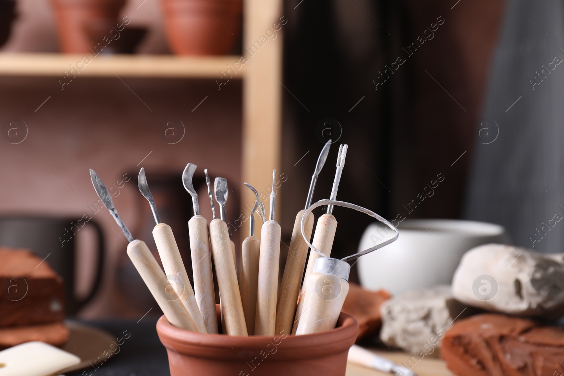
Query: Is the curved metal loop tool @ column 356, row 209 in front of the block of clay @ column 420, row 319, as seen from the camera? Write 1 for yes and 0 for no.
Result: 1
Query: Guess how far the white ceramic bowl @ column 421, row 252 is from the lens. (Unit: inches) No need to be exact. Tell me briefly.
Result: Somewhere near 26 inches.
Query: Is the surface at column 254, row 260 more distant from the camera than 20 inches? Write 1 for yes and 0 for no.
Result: 0
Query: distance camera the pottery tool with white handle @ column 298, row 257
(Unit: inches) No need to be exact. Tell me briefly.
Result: 17 inches.
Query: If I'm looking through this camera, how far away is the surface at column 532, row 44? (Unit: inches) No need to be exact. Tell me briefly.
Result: The surface at column 532, row 44 sits about 36 inches away.
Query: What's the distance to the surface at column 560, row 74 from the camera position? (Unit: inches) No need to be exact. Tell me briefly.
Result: The surface at column 560, row 74 sits about 35 inches away.
